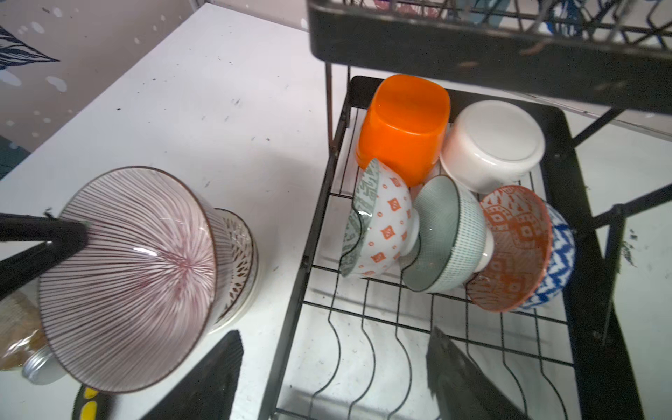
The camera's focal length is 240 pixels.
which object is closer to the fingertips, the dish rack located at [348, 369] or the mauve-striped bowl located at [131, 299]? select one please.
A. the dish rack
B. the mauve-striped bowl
B
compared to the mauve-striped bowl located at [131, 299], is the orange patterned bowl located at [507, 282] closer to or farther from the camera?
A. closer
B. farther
B
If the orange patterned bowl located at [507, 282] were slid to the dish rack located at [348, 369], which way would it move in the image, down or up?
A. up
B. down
B
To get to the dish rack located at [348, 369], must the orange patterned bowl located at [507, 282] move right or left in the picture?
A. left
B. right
A
